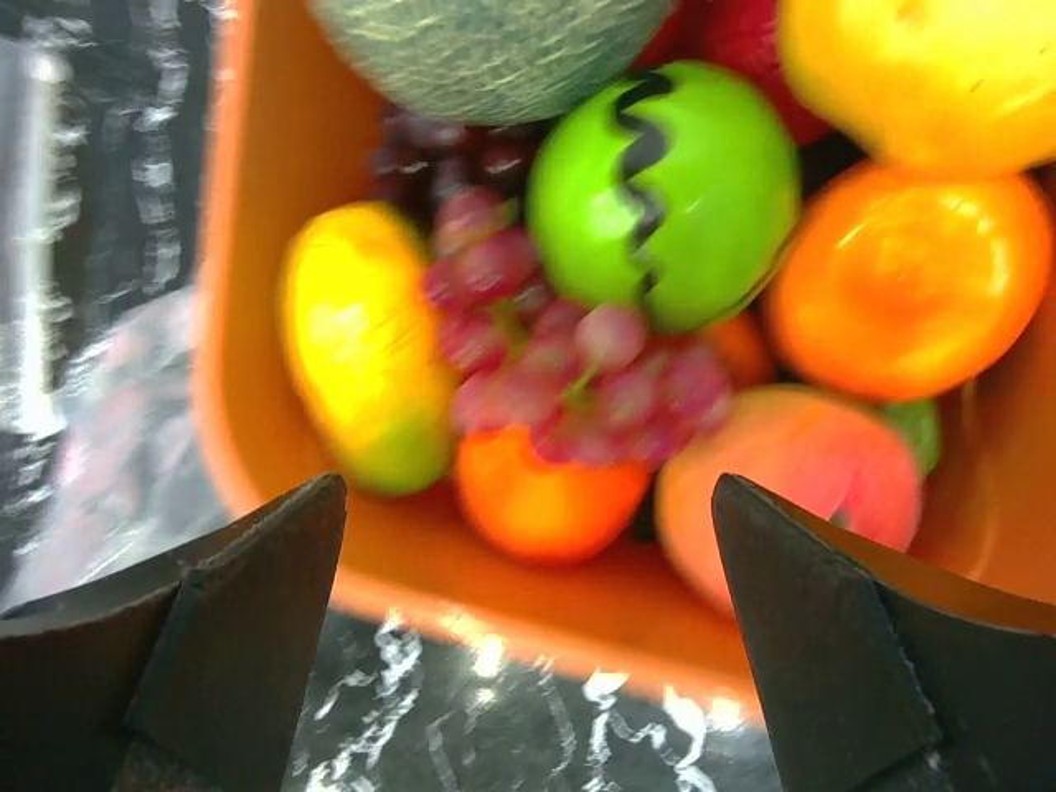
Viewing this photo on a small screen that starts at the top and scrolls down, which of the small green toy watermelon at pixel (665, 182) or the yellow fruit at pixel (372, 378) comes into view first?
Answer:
the small green toy watermelon
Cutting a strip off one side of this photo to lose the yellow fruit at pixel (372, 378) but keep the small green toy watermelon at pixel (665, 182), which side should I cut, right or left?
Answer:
left
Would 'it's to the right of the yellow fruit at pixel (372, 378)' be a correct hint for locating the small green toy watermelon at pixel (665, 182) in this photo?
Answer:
yes
